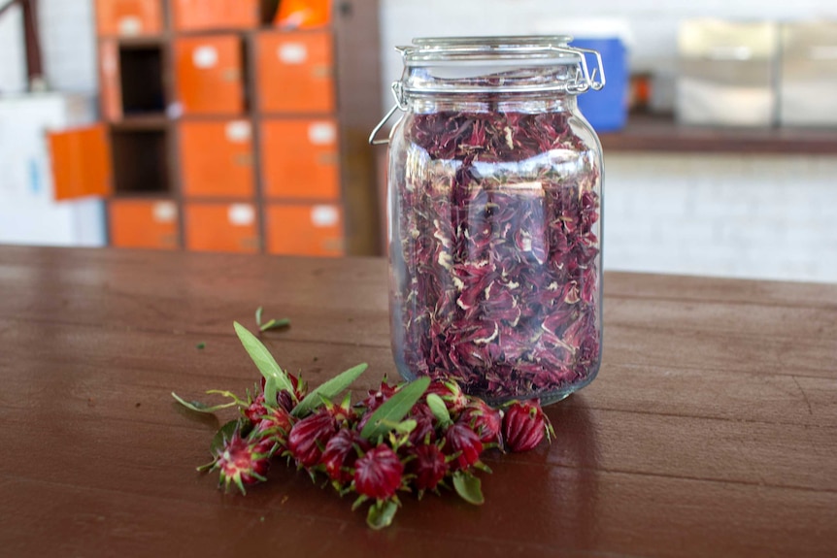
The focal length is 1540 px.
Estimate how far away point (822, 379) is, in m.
0.91
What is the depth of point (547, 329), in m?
0.84
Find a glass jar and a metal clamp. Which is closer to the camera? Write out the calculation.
Glass jar: pixel (495, 216), depth ≈ 81.8 cm
Metal clamp: pixel (389, 114), depth ≈ 90.2 cm
Comparison: 81.8 < 90.2
Closer: glass jar
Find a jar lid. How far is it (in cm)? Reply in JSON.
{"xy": [497, 66], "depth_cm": 81.8}
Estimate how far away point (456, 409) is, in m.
0.80
